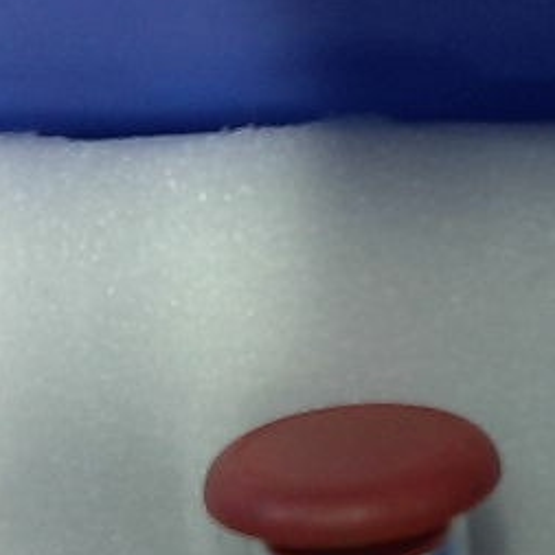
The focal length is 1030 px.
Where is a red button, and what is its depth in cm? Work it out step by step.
Position in the image: (352, 485)
Edge pixels: (207, 500), (497, 471)
Apparent span = √((497 - 207)² + (500 - 471)²) = 291 px
True span ≈ 3.8 cm
Depth = focal length × true span / apparent span = 1030 × 3.8 / 291 = 13.5 cm
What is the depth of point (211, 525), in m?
0.158
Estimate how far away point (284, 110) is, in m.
0.152
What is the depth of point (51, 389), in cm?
15.4
